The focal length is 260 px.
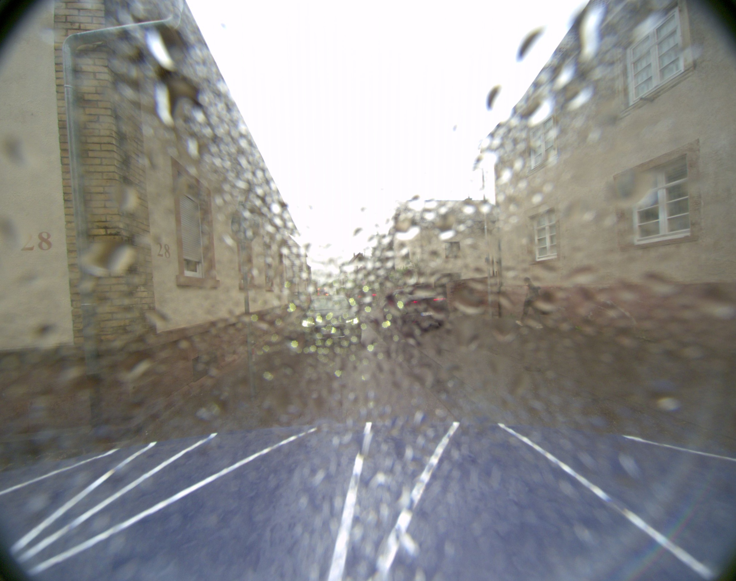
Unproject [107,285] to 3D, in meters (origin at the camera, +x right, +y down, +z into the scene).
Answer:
(-2.89, -0.08, 2.85)

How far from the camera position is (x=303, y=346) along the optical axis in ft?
23.4

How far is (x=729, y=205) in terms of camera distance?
13.6 feet

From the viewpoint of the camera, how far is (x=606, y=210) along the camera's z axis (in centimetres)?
607

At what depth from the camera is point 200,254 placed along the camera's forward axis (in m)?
5.14

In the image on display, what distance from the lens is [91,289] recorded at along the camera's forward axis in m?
2.83

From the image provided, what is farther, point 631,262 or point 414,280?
point 414,280

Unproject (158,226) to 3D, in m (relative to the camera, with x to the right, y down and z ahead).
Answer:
(-3.10, -0.98, 3.80)

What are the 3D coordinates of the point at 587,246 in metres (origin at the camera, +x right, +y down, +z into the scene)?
(5.53, -1.19, 6.56)

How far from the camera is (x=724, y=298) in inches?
166

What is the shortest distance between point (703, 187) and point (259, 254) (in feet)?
35.1

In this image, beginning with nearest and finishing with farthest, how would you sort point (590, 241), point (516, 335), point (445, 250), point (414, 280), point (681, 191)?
point (681, 191) < point (590, 241) < point (516, 335) < point (445, 250) < point (414, 280)

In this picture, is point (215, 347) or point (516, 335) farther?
point (516, 335)

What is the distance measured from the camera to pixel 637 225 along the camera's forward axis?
558 cm

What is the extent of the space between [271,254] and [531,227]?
988 centimetres

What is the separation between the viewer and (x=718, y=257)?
4297 millimetres

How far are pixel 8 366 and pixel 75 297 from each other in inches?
41.6

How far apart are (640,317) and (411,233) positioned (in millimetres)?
18303

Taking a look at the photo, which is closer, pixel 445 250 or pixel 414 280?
pixel 445 250

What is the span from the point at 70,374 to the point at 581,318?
9.56m

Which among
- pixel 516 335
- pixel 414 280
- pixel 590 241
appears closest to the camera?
pixel 590 241

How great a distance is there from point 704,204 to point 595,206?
1963 mm

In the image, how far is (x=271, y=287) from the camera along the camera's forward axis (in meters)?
10.7
